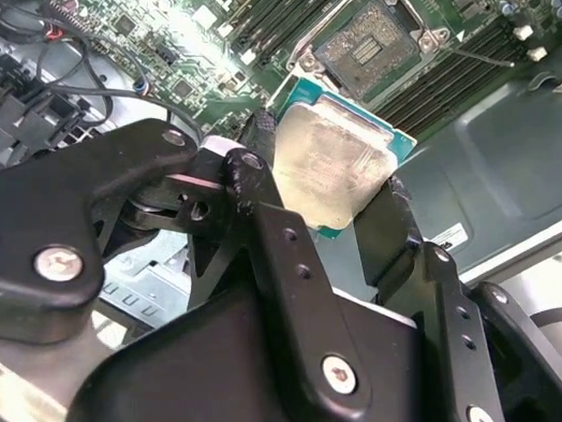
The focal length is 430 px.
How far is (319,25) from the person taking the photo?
0.950 feet

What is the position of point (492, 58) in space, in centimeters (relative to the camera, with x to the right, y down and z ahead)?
(15.3, -11.0, 29.6)

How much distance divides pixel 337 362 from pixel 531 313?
14.66 inches

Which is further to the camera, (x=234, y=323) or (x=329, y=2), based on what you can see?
(x=329, y=2)

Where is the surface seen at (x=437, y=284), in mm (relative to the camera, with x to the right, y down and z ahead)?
(37, 17, 101)

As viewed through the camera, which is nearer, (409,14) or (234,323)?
(234,323)

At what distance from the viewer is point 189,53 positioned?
0.309m

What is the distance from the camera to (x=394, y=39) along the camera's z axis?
292mm

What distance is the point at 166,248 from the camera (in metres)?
0.318

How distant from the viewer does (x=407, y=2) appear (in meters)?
0.273

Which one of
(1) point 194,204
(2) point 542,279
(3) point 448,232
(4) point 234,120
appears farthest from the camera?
(2) point 542,279

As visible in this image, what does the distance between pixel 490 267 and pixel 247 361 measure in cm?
19.5

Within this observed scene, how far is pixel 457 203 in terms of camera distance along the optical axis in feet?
0.910

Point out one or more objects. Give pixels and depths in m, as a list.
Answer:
- flat silver-topped square cpu (331, 163): 0.142 m

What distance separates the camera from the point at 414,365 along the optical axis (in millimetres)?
82

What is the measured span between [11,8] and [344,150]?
28.0 cm

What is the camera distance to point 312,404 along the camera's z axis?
58mm
